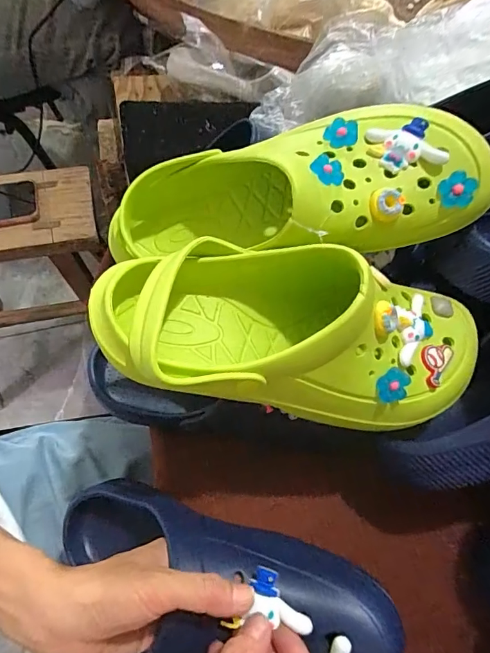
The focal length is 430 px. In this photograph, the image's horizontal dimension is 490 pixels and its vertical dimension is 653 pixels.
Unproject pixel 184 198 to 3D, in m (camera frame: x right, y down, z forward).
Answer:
(-0.054, -0.112, 0.380)

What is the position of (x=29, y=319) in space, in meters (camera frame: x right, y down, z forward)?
(-0.504, -0.017, 0.981)

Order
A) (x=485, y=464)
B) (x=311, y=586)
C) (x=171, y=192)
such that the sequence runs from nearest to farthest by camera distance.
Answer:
1. (x=311, y=586)
2. (x=485, y=464)
3. (x=171, y=192)

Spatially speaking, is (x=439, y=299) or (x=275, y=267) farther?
(x=439, y=299)

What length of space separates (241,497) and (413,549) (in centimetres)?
16.2

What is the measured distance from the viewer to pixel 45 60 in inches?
30.45

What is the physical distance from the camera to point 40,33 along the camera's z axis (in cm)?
71.8

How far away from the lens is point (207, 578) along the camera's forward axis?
9.77 inches

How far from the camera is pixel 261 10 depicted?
58.7cm

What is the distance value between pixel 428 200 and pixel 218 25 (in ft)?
1.45

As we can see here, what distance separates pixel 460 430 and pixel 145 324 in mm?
241

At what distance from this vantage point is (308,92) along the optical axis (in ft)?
1.55

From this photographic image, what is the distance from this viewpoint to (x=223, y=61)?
21.22 inches

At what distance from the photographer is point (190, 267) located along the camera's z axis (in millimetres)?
305

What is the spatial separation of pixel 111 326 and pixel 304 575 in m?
0.20

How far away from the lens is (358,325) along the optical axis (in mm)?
274

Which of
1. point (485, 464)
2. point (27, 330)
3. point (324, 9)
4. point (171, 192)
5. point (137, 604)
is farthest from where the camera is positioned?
point (27, 330)

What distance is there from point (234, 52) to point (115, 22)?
0.32 meters

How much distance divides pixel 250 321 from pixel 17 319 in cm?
83.7

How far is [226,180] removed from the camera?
380 millimetres

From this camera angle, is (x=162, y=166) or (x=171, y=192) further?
(x=171, y=192)

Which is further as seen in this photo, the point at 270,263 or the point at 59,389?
the point at 59,389

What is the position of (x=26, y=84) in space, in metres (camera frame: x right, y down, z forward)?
(-0.449, -0.495, 0.866)
